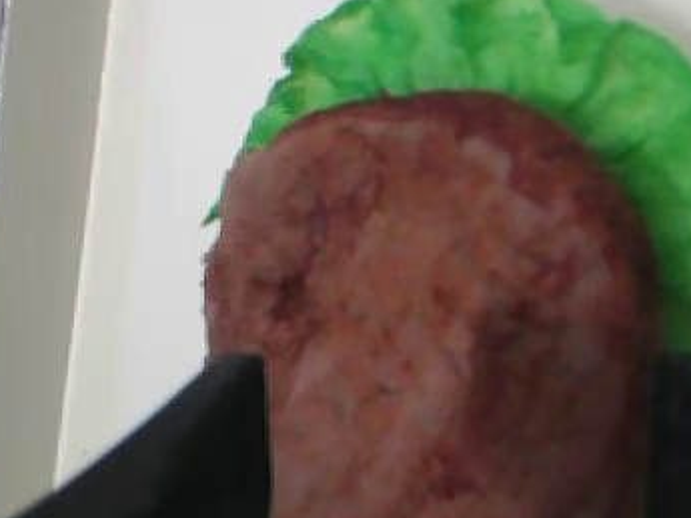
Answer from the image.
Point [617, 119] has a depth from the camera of 154 millimeters.
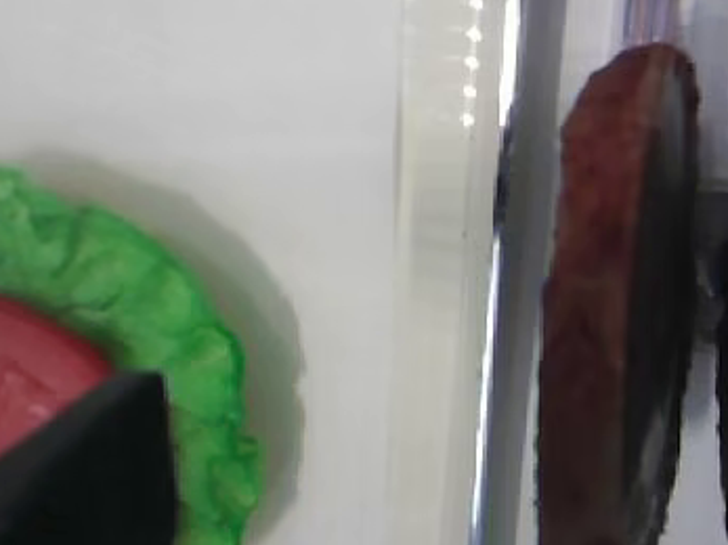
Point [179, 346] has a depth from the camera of 222 millimeters.
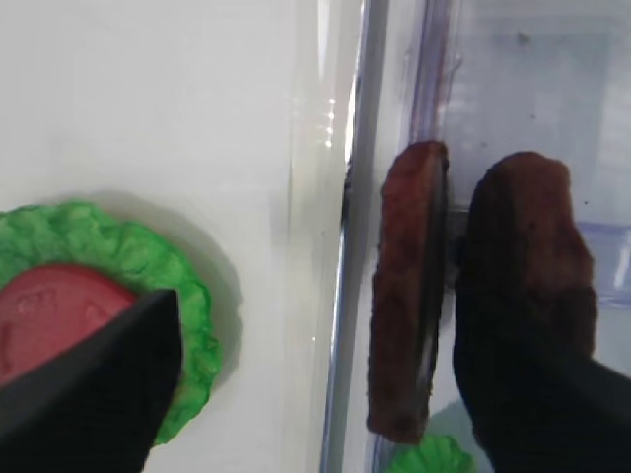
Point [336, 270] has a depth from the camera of 208 millimeters.
